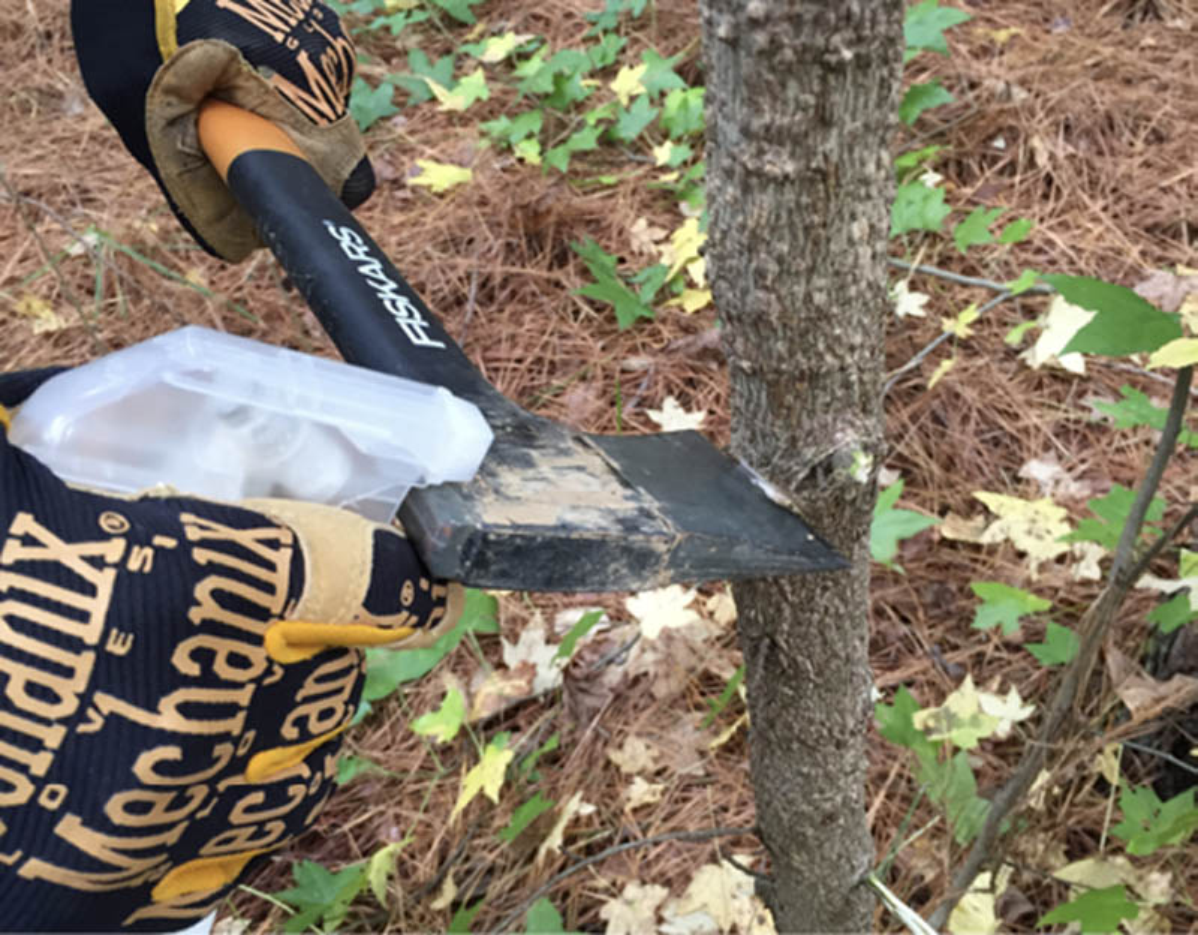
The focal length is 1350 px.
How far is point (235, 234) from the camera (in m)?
0.69
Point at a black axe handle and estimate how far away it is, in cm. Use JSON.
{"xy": [337, 258], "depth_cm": 54.5}
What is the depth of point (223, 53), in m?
0.61
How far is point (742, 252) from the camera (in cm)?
45.8
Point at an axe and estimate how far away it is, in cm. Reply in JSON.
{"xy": [527, 459], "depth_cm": 48.9}
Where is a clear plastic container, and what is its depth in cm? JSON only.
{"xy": [247, 426], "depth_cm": 46.2}
